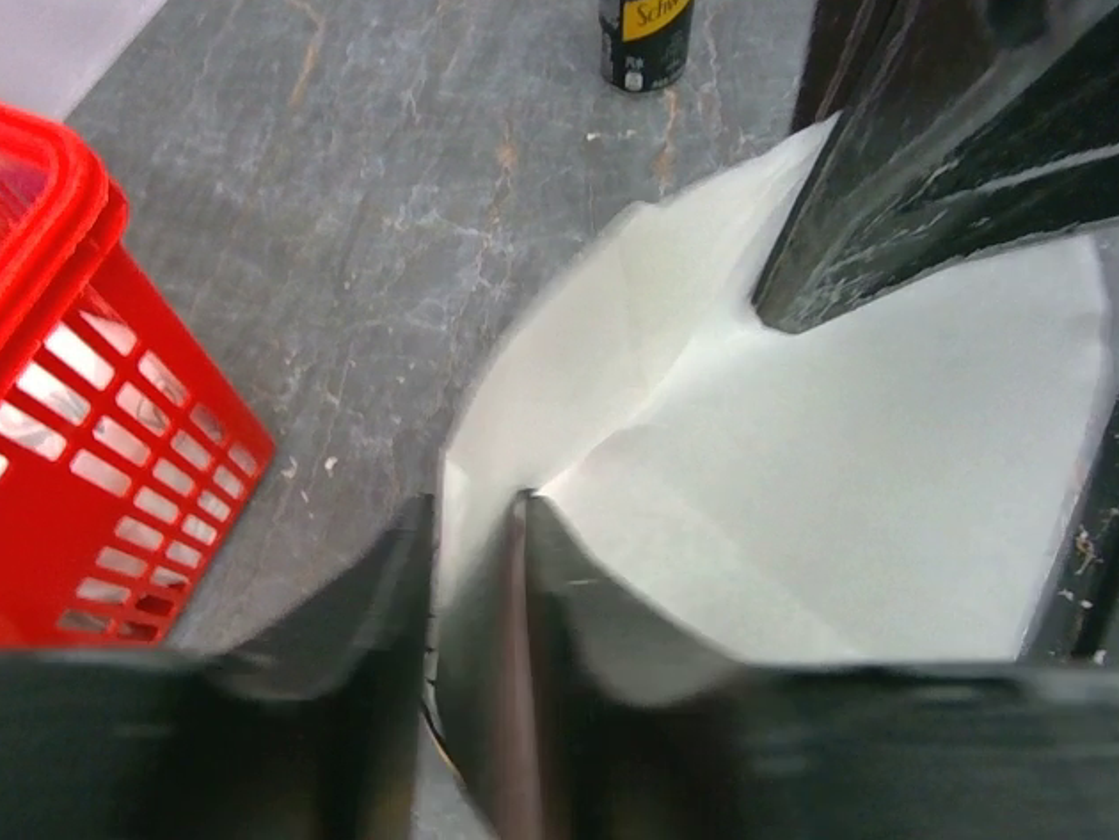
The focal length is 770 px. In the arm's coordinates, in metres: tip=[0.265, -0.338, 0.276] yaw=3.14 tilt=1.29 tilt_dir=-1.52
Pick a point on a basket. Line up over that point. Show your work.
Basket: pixel (57, 453)
Where the gripper would land: (577, 651)
Offset right in the image ~ -0.174 m
Offset up in the image ~ 0.057 m
Image right, in the arm's axes = (cos(yaw), sin(yaw)) = (cos(3.14), sin(3.14)) = (-1.000, 0.002)
Image up, in the arm's axes = (-sin(yaw), cos(yaw)) = (-0.002, -1.000)
Move = offset right * image right + offset up * image up = -0.174 * (-1.000, 0.002) + 0.057 * (-0.002, -1.000) = (0.174, -0.057) m
Target = tip + move = (0.265, -0.338) + (0.174, -0.057) = (0.439, -0.395) m
Length of the move = sqrt(0.174**2 + (-0.057)**2) = 0.183 m
Already lined up (within 0.02 m)? 0.183 >= 0.02, so no
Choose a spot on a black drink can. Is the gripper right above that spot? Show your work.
Black drink can: pixel (643, 66)
Where the gripper would land: (577, 651)
Offset right in the image ~ 0.062 m
Offset up in the image ~ 0.342 m
Image right, in the arm's axes = (cos(yaw), sin(yaw)) = (cos(3.14), sin(3.14)) = (-1.000, 0.002)
Image up, in the arm's axes = (-sin(yaw), cos(yaw)) = (-0.002, -1.000)
Move = offset right * image right + offset up * image up = 0.062 * (-1.000, 0.002) + 0.342 * (-0.002, -1.000) = (-0.063, -0.342) m
Target = tip + move = (0.265, -0.338) + (-0.063, -0.342) = (0.202, -0.680) m
Length of the move = sqrt((-0.063)**2 + (-0.342)**2) = 0.348 m
Lined up (within 0.02 m)? 0.348 >= 0.02, so no
